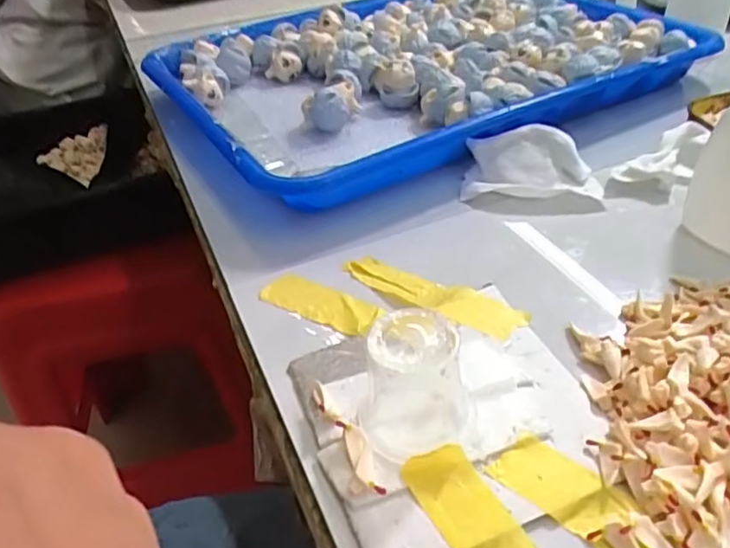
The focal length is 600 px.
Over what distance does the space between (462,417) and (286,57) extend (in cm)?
32.5

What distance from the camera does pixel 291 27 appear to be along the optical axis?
0.47 metres

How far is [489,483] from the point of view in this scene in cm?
17.5

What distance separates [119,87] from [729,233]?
94.0 cm

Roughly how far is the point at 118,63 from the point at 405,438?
949mm

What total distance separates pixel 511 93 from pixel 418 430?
0.22 m

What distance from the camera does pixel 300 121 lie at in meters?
0.36

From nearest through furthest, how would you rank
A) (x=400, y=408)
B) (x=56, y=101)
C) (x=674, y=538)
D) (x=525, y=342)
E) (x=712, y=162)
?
(x=674, y=538) → (x=400, y=408) → (x=525, y=342) → (x=712, y=162) → (x=56, y=101)

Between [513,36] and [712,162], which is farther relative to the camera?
[513,36]

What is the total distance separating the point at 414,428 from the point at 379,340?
0.123ft

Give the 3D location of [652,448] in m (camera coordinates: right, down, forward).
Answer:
(0.086, 0.052, 0.173)

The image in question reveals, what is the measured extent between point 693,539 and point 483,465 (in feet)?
0.19

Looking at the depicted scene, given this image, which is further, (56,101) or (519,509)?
(56,101)

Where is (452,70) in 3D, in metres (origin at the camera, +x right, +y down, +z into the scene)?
(0.056, -0.128, 0.380)

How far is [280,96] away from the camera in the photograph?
1.364 feet

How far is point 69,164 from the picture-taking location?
90.8 cm

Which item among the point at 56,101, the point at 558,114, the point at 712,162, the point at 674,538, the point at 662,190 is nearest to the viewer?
the point at 674,538

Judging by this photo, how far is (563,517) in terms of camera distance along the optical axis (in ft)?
0.55

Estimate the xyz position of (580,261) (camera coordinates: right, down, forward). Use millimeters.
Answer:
(124, -7, 336)

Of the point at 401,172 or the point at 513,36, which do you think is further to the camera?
the point at 513,36

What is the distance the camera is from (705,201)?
0.26m

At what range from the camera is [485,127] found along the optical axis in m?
0.31

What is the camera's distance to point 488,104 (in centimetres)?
32.9
